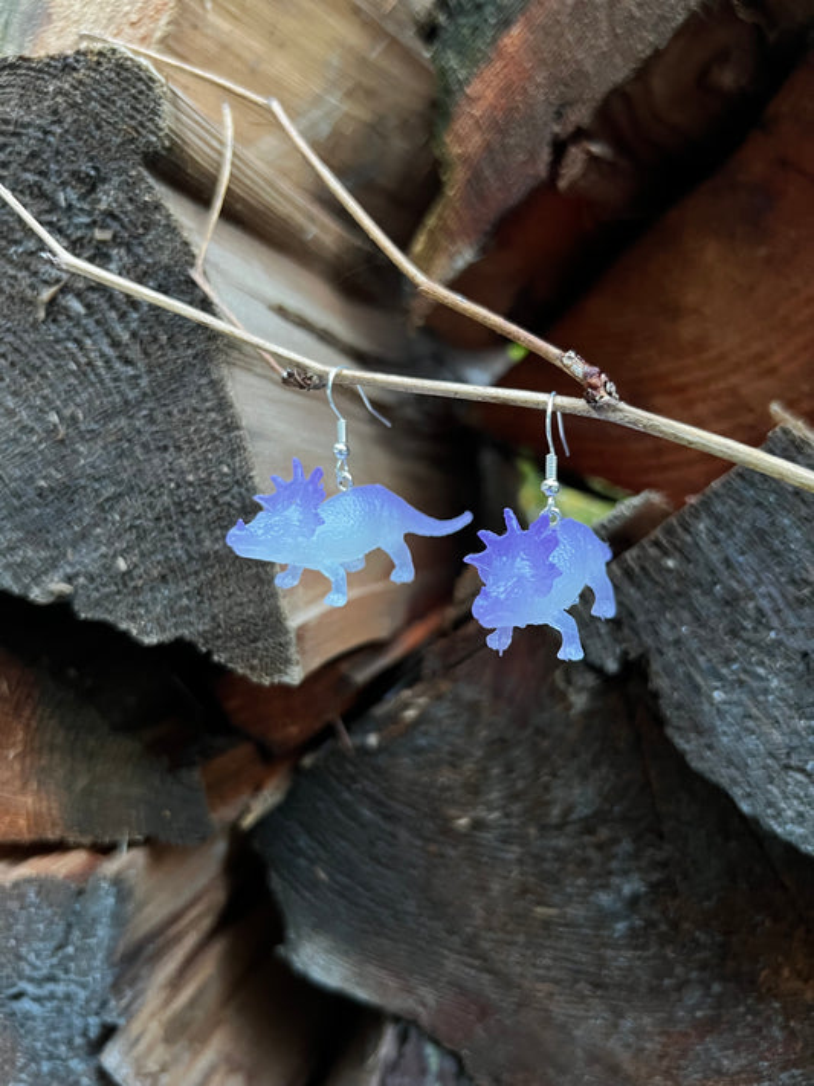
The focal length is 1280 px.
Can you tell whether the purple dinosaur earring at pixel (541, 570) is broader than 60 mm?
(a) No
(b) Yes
(a)

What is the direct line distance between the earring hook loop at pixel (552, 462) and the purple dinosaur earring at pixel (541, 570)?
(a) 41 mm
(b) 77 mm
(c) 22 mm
(c)

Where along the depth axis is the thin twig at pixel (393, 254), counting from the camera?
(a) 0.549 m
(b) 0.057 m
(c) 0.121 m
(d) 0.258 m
(d)

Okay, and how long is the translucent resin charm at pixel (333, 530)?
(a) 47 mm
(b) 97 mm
(a)

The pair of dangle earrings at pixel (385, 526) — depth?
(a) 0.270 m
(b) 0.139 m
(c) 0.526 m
(a)

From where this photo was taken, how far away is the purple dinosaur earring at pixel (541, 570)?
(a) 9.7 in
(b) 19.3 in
(a)

